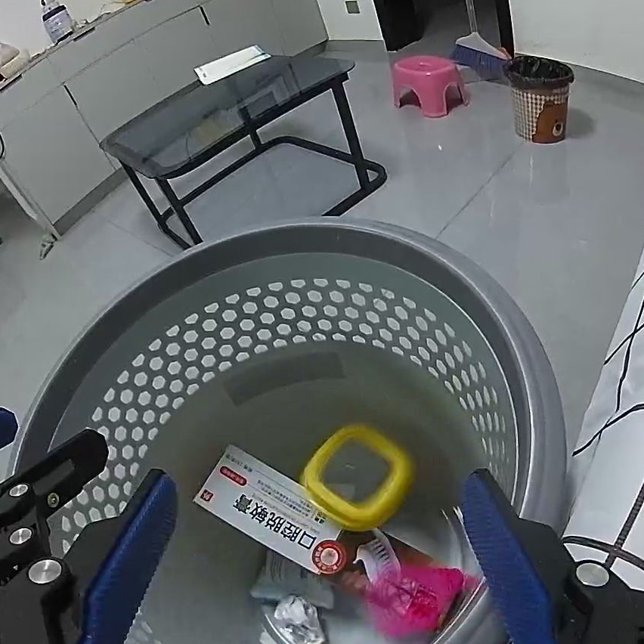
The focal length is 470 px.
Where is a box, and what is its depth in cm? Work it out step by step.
Position in the image: (243, 492)
Edge pixels: (212, 472), (346, 553)
Apparent size = √((346 - 212)² + (553 - 472)²) = 157 px
True size ≈ 11.3 cm
Distance from the camera = focal length × true size / apparent size = 470 × 11.3 / 157 = 33.8 cm
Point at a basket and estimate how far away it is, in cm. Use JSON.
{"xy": [541, 82], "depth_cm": 120.5}
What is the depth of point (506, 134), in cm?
147.9
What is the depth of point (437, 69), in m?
1.533
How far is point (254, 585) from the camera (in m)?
0.378
